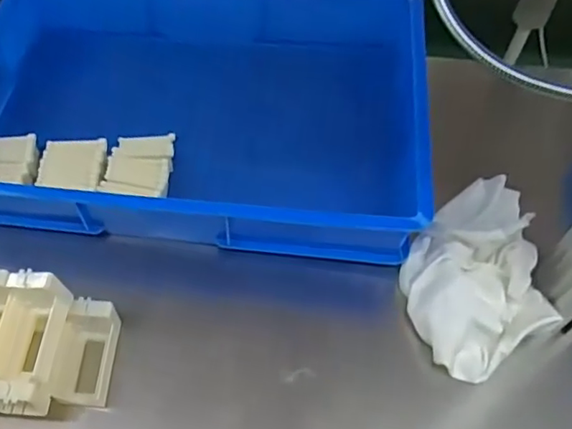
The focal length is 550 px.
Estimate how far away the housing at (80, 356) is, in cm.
58.9
